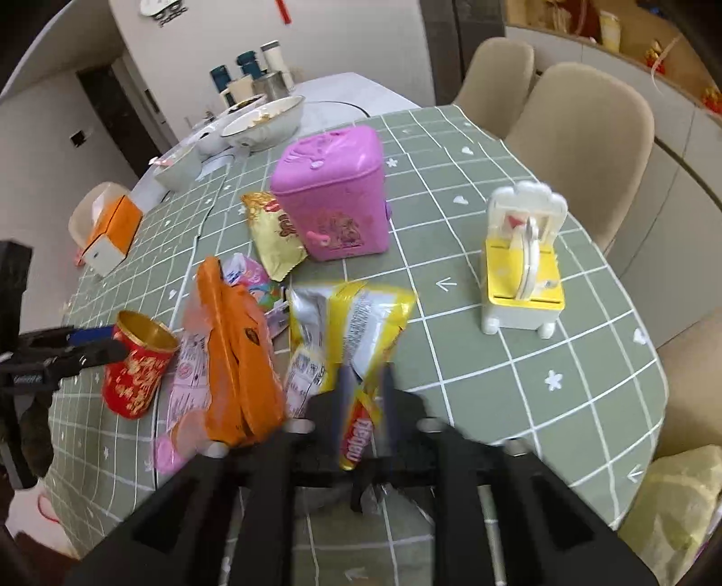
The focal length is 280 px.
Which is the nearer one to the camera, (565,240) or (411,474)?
(411,474)

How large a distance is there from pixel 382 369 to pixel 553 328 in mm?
130

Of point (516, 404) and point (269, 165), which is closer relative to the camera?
point (516, 404)

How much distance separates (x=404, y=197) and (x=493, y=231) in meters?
0.121

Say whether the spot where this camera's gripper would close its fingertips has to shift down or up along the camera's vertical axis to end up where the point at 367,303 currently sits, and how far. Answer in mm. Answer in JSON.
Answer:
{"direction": "up", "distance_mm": 36}

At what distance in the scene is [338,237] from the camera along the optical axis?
21.0 cm

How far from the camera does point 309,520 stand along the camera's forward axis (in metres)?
0.133

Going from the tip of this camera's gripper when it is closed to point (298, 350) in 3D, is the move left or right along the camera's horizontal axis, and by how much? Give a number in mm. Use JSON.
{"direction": "left", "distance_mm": 37}

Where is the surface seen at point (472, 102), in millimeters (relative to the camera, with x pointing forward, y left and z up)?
(873, -458, 835)

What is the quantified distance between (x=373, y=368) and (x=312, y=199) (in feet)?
0.383

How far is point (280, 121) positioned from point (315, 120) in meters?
0.115

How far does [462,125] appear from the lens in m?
0.342

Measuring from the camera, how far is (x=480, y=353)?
0.170 meters

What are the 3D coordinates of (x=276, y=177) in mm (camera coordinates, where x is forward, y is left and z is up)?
(171, 59, 86)

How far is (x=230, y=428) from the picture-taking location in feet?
0.432

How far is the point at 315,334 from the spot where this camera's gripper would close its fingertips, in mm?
36

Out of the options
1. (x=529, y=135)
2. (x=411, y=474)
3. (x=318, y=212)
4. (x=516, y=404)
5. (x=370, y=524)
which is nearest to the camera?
(x=411, y=474)

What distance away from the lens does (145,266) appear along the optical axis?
32.8 cm

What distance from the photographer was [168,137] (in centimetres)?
266.4

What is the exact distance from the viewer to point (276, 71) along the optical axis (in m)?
0.626

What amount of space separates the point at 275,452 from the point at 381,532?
11.1cm

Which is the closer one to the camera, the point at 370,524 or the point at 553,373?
the point at 370,524

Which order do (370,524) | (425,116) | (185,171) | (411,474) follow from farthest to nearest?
(185,171) → (425,116) → (370,524) → (411,474)

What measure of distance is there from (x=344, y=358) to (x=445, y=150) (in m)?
0.304

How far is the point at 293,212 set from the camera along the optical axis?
7.35 inches

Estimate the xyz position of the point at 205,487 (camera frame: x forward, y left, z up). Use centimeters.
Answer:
(5.2, 4.1, -4.8)

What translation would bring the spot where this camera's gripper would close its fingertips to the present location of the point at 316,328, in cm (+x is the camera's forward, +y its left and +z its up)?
(1.3, 2.5, 2.3)
